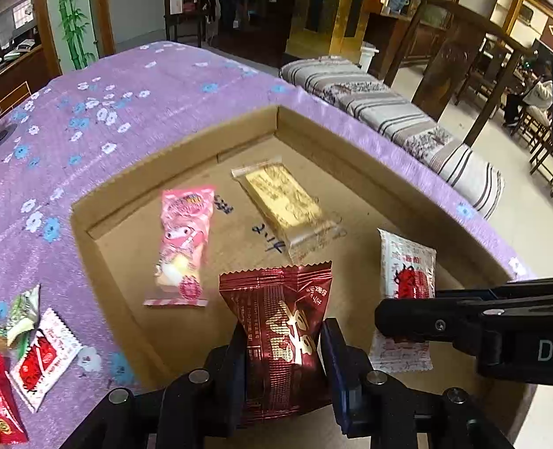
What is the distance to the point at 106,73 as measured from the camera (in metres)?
0.399

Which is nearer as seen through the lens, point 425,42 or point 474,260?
point 474,260

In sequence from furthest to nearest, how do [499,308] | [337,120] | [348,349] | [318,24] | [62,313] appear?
[318,24] > [337,120] > [62,313] > [348,349] > [499,308]

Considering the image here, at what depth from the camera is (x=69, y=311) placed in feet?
0.484

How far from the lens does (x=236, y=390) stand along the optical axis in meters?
0.073

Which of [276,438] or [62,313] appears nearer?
[276,438]

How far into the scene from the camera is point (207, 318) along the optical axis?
15.3 cm

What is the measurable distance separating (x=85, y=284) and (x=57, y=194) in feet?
0.387

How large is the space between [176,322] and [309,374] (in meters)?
0.096

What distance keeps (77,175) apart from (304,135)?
236 mm

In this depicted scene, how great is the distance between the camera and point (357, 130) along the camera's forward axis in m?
0.279

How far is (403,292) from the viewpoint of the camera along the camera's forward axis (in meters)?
0.120

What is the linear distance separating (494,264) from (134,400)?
8.84 inches

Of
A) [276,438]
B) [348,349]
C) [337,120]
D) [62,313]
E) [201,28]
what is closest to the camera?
[348,349]

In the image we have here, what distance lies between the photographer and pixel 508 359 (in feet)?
0.148

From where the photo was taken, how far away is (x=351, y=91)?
68.2 cm

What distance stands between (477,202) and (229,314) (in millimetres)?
587

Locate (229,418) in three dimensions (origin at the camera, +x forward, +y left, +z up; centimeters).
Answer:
(6.1, 1.4, -5.4)

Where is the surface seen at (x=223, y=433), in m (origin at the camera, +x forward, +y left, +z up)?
(0.059, 0.016, -0.059)

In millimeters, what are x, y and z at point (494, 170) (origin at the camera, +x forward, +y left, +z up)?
(558, -592, 168)

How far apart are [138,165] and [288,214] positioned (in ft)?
0.389

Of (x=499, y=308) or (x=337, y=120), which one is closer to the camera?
(x=499, y=308)

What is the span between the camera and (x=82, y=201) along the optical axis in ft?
0.523
